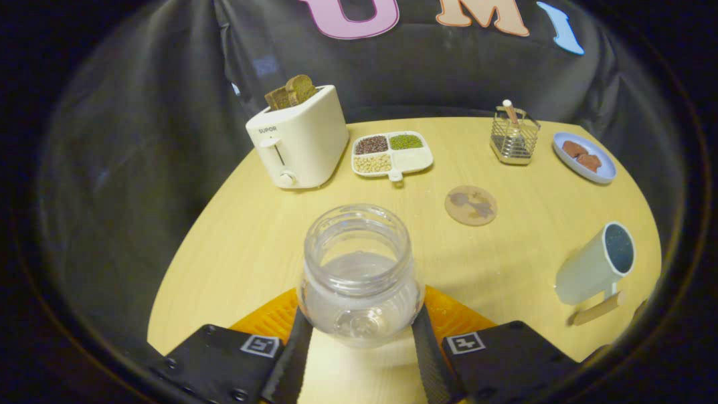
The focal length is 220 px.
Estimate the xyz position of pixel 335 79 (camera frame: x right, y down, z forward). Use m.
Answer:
(-0.076, -0.438, 0.582)

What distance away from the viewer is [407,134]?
0.45 meters

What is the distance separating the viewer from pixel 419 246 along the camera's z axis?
269mm

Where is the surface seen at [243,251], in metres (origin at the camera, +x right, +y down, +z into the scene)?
(-0.187, 0.091, 0.314)

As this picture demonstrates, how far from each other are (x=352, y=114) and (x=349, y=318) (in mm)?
702

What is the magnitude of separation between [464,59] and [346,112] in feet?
1.44

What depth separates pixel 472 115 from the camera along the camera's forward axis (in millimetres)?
608

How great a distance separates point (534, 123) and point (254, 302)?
57.1 cm

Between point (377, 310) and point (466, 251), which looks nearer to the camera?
point (377, 310)

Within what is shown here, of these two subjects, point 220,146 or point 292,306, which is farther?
point 220,146

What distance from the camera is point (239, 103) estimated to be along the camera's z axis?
0.60 m

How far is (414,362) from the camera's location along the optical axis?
157mm

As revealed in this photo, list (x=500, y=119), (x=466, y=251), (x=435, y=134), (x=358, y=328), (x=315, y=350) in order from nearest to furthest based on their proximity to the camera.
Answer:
(x=358, y=328)
(x=315, y=350)
(x=466, y=251)
(x=500, y=119)
(x=435, y=134)

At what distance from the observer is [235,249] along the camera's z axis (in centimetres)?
31.7

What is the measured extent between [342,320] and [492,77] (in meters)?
0.78

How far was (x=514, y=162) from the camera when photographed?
1.101ft

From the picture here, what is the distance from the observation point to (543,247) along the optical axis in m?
0.22

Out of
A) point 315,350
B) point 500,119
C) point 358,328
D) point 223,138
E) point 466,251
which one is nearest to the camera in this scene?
point 358,328

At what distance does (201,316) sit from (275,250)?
18.5 centimetres

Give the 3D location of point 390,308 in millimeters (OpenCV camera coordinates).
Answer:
(15, 59, 94)

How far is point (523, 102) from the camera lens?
1.696 feet

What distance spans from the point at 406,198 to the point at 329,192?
0.13m

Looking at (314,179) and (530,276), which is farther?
(314,179)
